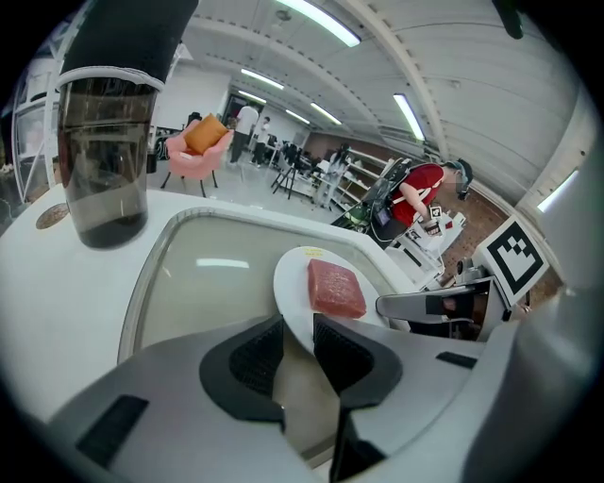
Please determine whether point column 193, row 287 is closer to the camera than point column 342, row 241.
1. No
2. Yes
2

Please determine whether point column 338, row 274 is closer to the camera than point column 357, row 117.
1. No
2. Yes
2

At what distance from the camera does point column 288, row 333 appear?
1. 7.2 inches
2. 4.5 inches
2

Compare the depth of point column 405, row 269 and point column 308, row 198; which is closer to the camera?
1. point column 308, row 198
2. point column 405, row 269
2

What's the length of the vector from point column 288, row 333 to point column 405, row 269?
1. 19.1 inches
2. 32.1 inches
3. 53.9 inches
3

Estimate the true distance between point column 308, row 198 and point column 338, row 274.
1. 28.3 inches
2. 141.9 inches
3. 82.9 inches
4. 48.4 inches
2

